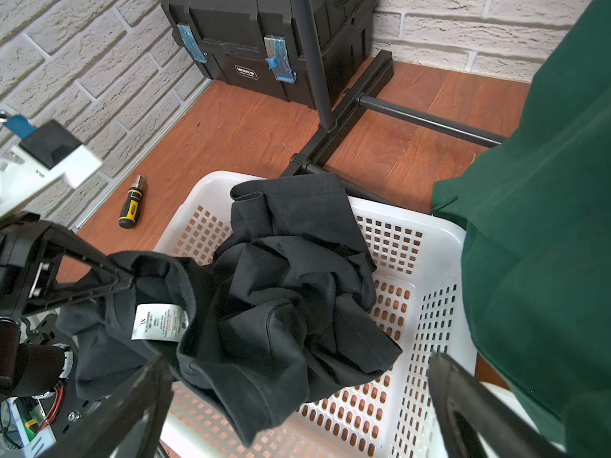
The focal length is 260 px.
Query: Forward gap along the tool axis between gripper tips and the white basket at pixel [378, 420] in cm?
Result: ~9.8 cm
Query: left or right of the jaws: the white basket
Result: Right
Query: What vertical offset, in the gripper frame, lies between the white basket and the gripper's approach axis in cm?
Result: Down 21.2 cm
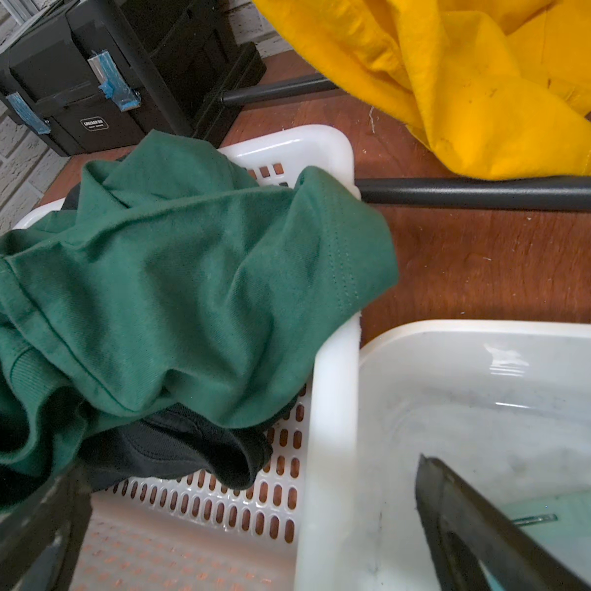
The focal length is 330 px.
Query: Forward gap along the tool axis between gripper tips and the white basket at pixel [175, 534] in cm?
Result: ~6.1 cm
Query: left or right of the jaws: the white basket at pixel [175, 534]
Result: Left
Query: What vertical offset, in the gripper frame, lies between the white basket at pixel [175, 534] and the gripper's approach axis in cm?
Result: Down 13.7 cm
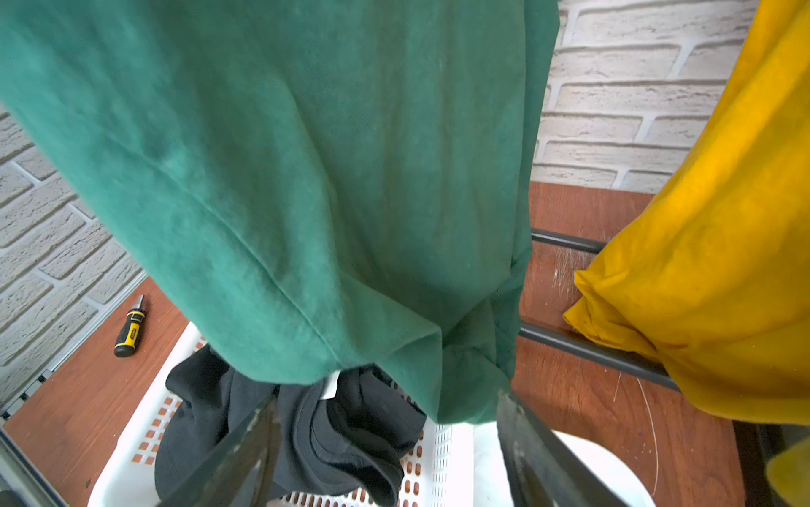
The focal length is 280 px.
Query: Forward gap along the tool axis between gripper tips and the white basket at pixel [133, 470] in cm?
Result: ~10.1 cm
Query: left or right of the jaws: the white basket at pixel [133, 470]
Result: Left
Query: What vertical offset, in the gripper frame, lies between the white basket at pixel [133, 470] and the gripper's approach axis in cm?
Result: Down 23.2 cm
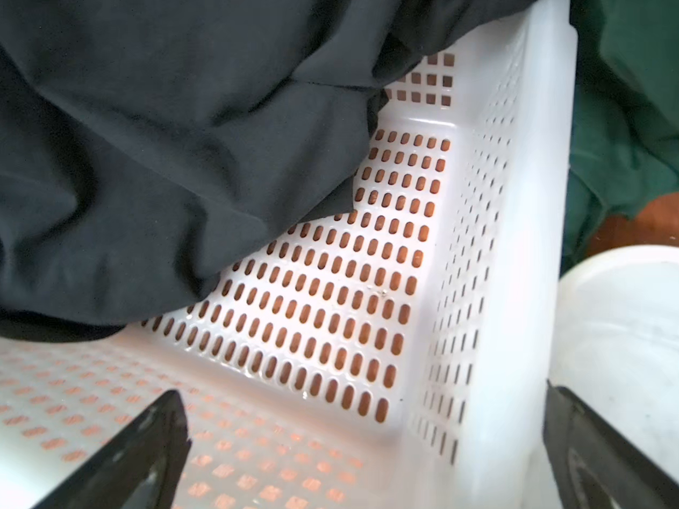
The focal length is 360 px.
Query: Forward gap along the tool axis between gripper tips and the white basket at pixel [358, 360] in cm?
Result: ~8.7 cm
